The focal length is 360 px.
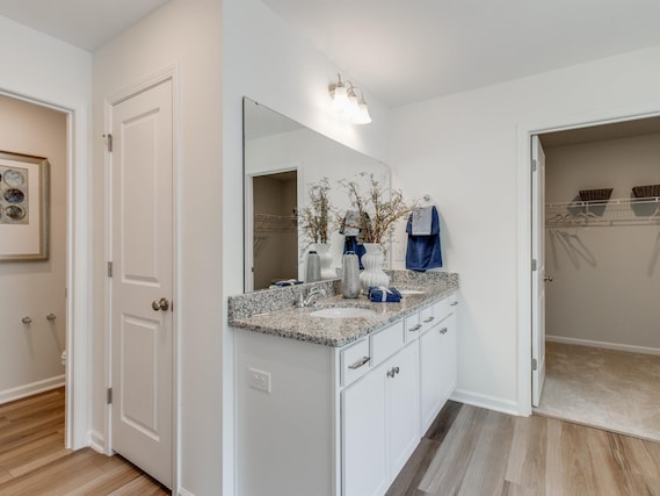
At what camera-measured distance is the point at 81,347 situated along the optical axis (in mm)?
2100

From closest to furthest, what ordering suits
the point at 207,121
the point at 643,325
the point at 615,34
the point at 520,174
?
the point at 207,121 < the point at 615,34 < the point at 520,174 < the point at 643,325

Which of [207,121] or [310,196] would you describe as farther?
[310,196]

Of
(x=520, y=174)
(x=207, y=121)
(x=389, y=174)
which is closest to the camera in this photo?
(x=207, y=121)

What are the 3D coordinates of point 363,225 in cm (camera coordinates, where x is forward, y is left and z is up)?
(254, -23, 16)

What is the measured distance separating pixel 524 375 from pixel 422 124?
6.87 feet

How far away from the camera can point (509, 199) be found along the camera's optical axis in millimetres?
2703

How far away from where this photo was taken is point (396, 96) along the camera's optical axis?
295 centimetres

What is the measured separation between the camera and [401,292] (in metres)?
2.71

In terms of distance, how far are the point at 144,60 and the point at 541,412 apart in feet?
11.3

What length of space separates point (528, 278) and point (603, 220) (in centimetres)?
241

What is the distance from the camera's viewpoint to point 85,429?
2124mm

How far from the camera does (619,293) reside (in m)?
4.21

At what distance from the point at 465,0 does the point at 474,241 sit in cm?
162

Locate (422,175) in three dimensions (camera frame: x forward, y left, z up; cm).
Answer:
(305, -77, 60)

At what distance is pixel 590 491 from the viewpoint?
1.85 metres

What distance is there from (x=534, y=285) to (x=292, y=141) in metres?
2.03

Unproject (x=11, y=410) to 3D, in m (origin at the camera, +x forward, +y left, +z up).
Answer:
(2.53, 2.32, -1.18)

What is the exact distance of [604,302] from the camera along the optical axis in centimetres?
429

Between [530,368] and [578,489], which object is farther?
[530,368]

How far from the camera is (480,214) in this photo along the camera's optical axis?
2816 mm

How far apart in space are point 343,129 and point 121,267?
167 cm
